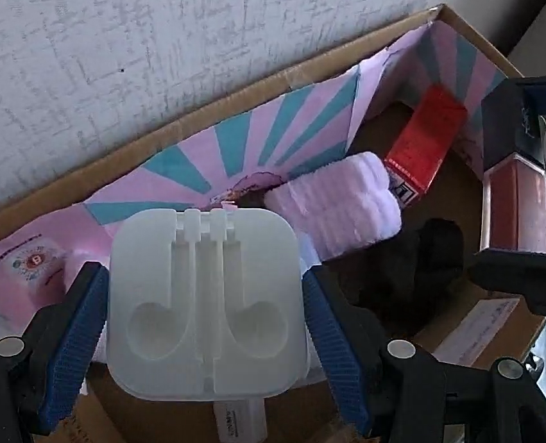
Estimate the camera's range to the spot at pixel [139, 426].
7.8 inches
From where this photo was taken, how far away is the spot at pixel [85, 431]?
6.5 inches
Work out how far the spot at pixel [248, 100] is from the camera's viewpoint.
6.4 inches
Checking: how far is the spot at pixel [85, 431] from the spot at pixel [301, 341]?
5.3 inches
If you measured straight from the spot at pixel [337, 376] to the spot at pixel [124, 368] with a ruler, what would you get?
2.4 inches
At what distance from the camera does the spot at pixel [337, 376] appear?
3.4 inches
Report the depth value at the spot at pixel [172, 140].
6.1 inches
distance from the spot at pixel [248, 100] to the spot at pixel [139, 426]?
7.4 inches
